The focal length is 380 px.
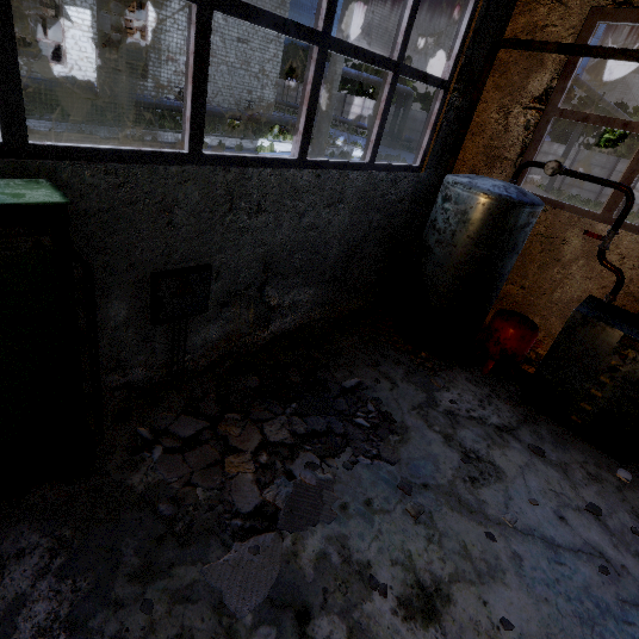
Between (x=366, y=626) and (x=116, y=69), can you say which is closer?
(x=366, y=626)

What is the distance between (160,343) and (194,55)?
2742mm

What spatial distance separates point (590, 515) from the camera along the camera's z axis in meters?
4.47

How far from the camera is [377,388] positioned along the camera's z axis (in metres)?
5.44

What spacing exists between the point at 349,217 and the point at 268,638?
4.49 metres

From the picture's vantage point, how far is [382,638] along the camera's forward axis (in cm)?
303

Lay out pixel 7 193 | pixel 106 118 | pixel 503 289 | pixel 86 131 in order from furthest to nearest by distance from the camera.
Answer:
pixel 106 118 → pixel 86 131 → pixel 503 289 → pixel 7 193

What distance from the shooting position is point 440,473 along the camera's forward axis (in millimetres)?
4450

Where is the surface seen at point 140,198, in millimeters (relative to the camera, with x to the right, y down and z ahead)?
(-1513, -1022, 3084)

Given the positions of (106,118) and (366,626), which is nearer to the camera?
(366,626)

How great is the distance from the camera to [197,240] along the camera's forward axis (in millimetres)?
3703

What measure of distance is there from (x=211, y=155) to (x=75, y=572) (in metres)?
3.50

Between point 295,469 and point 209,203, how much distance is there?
2.81 meters

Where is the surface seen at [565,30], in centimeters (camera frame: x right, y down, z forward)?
(340, -402, 517)

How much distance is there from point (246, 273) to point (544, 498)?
13.8 feet

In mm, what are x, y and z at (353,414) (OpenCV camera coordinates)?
(411, 1168, 4889)

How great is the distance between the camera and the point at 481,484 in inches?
176

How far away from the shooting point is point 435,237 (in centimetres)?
578

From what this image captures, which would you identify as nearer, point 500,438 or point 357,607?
point 357,607

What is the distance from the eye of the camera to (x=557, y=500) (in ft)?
14.9

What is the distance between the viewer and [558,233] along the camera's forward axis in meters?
5.90

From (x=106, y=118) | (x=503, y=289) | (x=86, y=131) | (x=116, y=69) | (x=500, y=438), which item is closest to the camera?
(x=500, y=438)

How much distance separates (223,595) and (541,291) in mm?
5972
